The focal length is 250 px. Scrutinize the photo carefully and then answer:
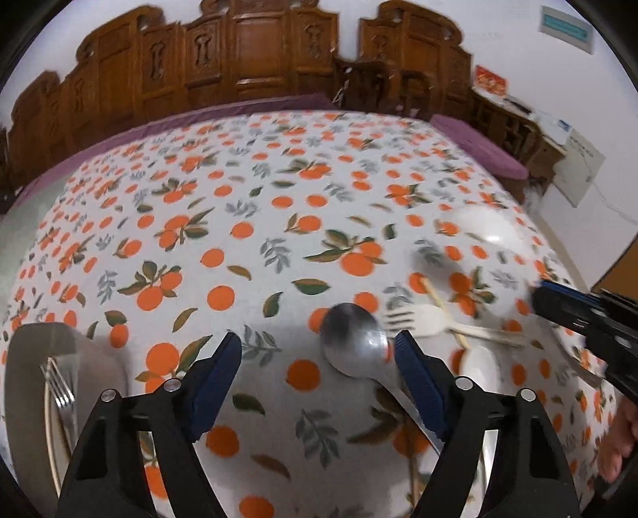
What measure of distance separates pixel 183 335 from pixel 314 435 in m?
0.110

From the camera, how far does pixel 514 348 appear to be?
158mm

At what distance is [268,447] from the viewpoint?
0.114 metres

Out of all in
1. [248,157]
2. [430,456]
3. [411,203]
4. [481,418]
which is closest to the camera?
[481,418]

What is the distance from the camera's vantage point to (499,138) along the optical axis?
843 mm

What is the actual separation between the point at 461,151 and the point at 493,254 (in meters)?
0.313

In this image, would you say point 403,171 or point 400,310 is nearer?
point 400,310

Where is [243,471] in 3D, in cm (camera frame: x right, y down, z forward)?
(-4.3, 11.6, 10.2)

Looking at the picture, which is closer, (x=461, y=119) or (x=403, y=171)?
(x=403, y=171)

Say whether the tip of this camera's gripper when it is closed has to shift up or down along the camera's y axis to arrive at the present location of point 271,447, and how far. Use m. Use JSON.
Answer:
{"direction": "down", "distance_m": 0.068}

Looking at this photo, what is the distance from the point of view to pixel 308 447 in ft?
0.380

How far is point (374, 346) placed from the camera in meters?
0.140

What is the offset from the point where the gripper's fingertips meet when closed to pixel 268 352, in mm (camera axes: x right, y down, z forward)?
(-32, 18, 20)

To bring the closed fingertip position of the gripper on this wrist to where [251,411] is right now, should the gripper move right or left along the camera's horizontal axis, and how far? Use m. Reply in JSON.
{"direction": "left", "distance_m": 0.040}

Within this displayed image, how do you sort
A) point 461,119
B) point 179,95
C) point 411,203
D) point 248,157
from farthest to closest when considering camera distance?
point 461,119 > point 179,95 > point 248,157 > point 411,203

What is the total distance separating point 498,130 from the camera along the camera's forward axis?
0.835 meters

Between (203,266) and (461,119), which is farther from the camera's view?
(461,119)

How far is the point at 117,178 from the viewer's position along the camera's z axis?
271 millimetres

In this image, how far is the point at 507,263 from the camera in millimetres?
219

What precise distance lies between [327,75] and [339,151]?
86.2 cm

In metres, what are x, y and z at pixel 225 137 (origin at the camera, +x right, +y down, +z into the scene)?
(-0.155, -0.222, 0.342)

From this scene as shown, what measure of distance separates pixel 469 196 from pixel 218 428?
0.385m

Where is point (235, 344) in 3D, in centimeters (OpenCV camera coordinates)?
(-3.9, 3.4, 10.7)

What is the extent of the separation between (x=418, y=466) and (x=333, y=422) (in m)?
0.065

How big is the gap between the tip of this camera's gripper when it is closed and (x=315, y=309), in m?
0.043

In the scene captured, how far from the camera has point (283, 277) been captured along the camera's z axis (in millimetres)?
186

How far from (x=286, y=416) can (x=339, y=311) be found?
0.073 meters
